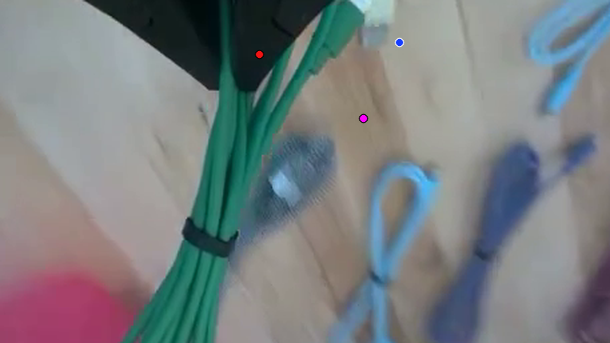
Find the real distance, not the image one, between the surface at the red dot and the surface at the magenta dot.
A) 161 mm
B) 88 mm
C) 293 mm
A)
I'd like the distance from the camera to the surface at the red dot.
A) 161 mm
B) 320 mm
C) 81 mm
C)
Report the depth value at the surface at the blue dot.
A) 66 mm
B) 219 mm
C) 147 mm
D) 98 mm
B)
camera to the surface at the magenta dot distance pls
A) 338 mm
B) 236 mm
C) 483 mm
B)
